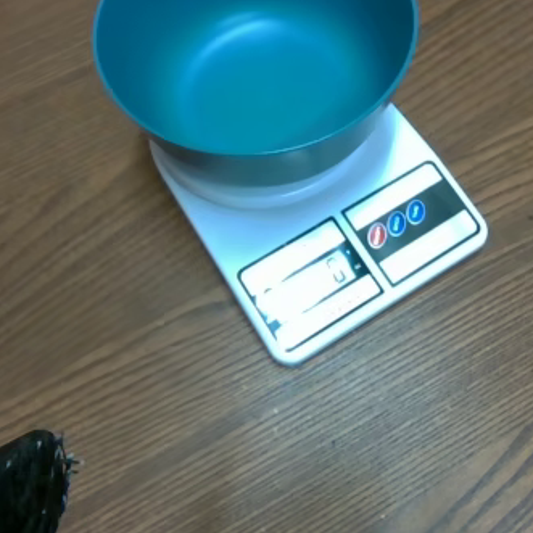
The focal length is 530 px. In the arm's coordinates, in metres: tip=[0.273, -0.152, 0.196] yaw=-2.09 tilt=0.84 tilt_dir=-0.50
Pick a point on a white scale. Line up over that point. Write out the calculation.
White scale: at (327, 243)
Where the gripper would land: (324, 481)
Offset right in the image: about 0.001 m
Offset up in the image: about 0.131 m
Image right, in the arm's axes = (cos(yaw), sin(yaw)) = (cos(-2.09), sin(-2.09)) = (-0.496, -0.868)
Image up, in the arm's axes = (-sin(yaw), cos(yaw)) = (0.868, -0.496)
Move = offset right * image right + offset up * image up = 0.001 * (-0.496, -0.868) + 0.131 * (0.868, -0.496) = (0.113, -0.066) m
New position = tip + move = (0.273, -0.152) + (0.113, -0.066) = (0.386, -0.218) m
Length of the move = sqrt(0.113^2 + (-0.066)^2) = 0.131 m
Lined up before moving (within 0.02 m)? 0.131 >= 0.02, so no
